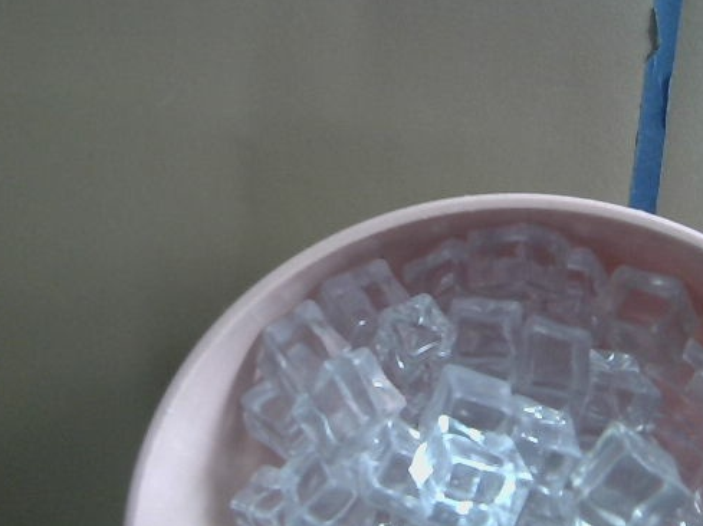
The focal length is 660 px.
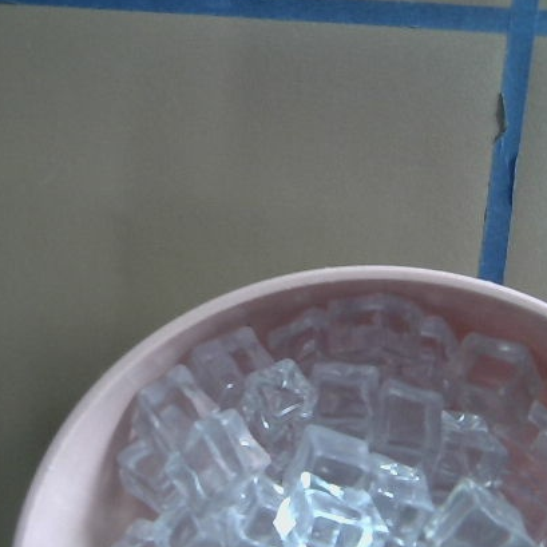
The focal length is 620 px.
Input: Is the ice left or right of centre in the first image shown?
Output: right
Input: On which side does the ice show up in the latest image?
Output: right
